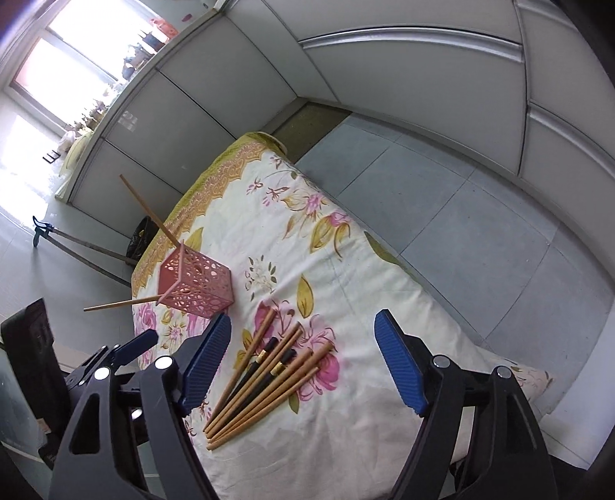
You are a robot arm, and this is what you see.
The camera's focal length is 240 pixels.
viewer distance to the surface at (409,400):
7 centimetres.
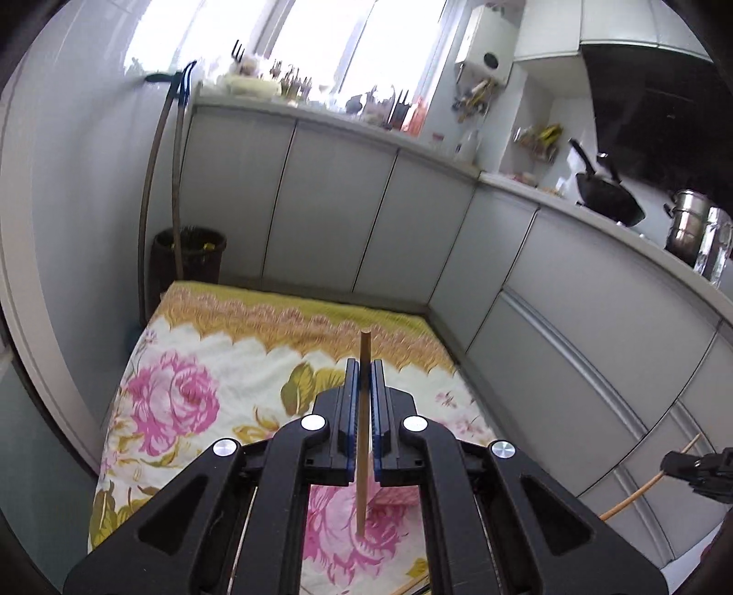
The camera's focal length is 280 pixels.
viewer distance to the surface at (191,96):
63 centimetres.
